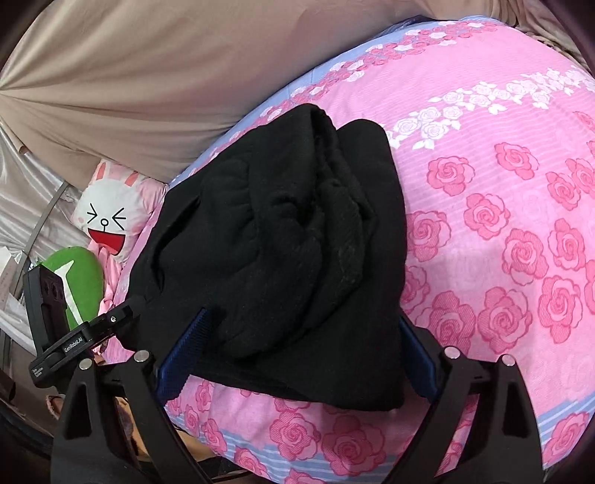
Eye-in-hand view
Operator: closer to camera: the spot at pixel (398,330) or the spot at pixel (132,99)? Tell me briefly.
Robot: The spot at pixel (398,330).
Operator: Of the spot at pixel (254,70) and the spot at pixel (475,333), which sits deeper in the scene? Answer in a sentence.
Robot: The spot at pixel (254,70) sits farther back.
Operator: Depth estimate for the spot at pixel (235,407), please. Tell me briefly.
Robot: Depth: 13.5 cm.
